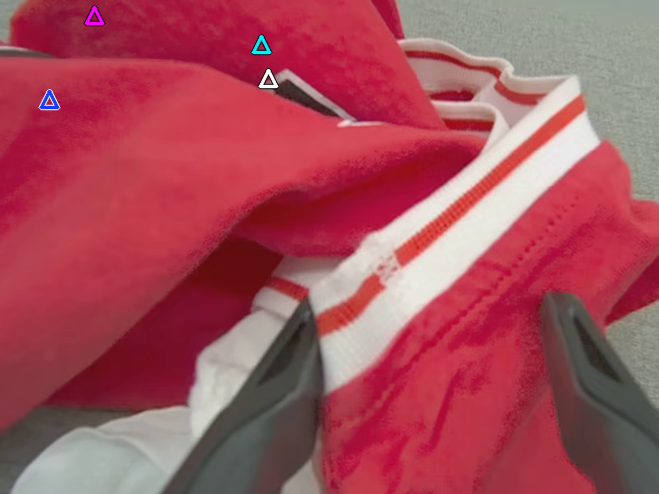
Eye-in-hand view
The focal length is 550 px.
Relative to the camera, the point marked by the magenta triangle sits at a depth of 6.0 inches.
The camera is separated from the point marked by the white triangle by 5.6 inches.
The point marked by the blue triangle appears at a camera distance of 5.3 inches.
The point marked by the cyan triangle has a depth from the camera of 5.5 inches.
